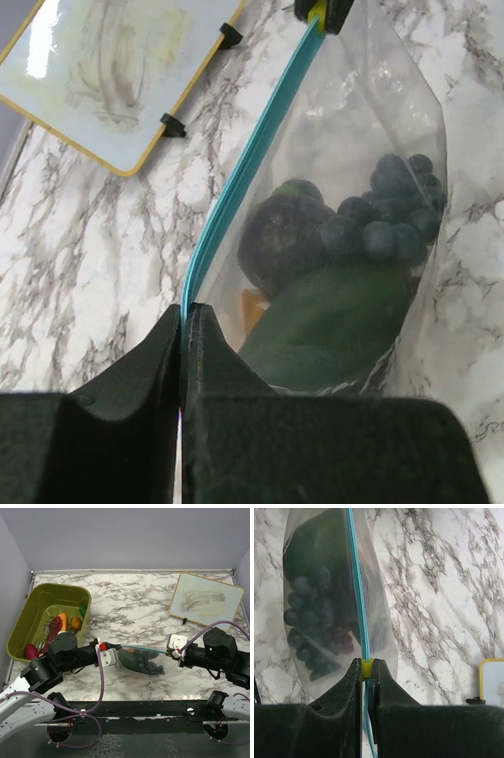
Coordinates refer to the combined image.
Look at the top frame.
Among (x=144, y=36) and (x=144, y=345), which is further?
(x=144, y=36)

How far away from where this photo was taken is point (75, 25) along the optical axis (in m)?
0.546

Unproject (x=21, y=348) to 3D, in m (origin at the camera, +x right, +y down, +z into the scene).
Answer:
(-0.294, 0.122, 0.550)

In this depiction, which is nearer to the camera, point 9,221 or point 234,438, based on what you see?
point 234,438

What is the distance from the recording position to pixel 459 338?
368mm

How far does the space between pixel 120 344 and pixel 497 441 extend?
35.7 cm

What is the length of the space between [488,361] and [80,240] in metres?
0.477

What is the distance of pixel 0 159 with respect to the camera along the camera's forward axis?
2.460ft

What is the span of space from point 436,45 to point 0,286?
0.621m

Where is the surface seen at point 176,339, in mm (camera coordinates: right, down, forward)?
(-19, 21, 110)

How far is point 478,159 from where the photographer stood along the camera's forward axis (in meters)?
0.422

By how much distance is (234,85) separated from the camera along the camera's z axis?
587mm

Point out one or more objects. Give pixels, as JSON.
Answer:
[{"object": "teal zipper strip", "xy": [244, 178]}]

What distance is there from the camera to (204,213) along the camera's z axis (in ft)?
1.710

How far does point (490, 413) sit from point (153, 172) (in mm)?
442

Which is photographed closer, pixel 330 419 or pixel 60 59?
pixel 330 419

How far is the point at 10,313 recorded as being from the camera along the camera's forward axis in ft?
1.917

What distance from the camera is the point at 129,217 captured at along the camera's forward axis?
1.861 feet
